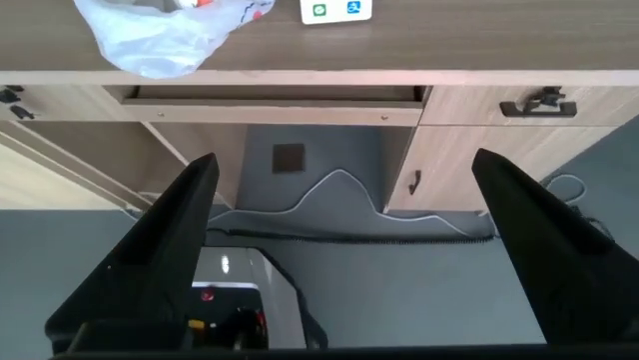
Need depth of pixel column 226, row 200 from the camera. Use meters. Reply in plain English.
The camera sees pixel column 226, row 200 at a depth of 1.043 meters.
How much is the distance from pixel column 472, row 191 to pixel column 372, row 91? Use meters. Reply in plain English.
From pixel column 472, row 191 to pixel column 372, row 91 it is 0.405 meters.
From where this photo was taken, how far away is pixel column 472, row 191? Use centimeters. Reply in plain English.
From the lens, pixel column 472, row 191 is about 72.7 centimeters away.
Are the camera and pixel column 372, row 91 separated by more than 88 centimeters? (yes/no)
no
